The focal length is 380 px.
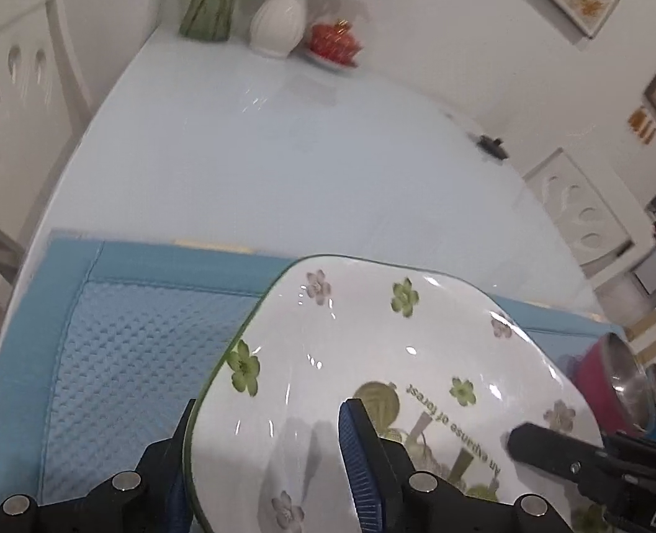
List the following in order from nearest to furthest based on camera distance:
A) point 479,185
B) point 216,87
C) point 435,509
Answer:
1. point 435,509
2. point 216,87
3. point 479,185

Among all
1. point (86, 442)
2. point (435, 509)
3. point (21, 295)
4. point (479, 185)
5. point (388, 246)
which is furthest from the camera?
point (479, 185)

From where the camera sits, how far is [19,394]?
0.13 m

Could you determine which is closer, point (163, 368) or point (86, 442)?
point (86, 442)

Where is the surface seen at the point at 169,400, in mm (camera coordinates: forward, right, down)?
(162, -75, 64)

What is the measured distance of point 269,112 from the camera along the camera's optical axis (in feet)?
1.39

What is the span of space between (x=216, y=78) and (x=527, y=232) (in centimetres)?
50.0

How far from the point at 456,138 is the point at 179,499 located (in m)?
0.75

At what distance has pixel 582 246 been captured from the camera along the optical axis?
668 mm

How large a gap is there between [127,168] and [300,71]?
416 millimetres

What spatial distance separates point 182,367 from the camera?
0.18 m

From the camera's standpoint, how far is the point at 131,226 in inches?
9.16

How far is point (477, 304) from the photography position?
0.624 ft

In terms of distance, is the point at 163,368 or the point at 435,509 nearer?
the point at 435,509

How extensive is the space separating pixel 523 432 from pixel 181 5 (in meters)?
0.73

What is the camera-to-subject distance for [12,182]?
0.25 meters

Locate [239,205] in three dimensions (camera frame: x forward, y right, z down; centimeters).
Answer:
(29.0, -6.9, -4.9)

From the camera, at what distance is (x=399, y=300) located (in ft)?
0.58

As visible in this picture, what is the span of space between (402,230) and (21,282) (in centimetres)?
31.9

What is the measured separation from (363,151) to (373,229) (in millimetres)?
151

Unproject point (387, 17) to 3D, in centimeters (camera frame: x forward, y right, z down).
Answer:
(65.1, 13.8, -51.1)

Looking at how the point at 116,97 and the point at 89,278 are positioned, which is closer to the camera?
the point at 89,278

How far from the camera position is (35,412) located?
126mm
